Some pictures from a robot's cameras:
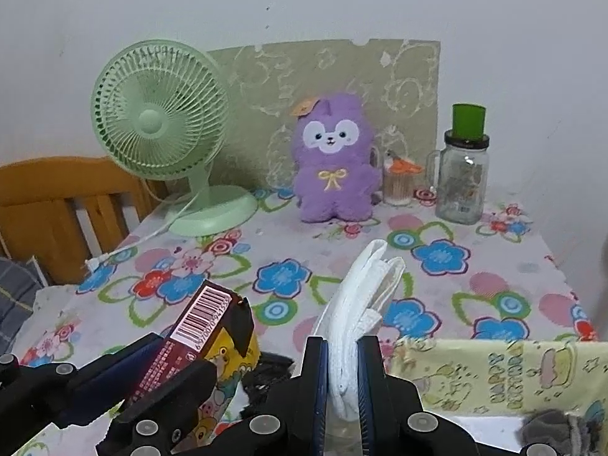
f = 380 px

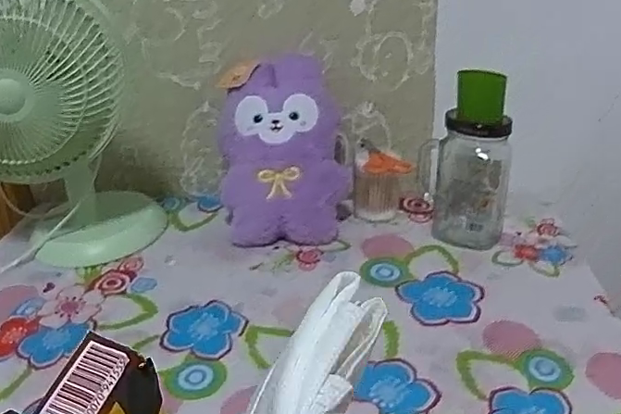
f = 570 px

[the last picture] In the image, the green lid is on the right.
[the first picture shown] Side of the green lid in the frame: right.
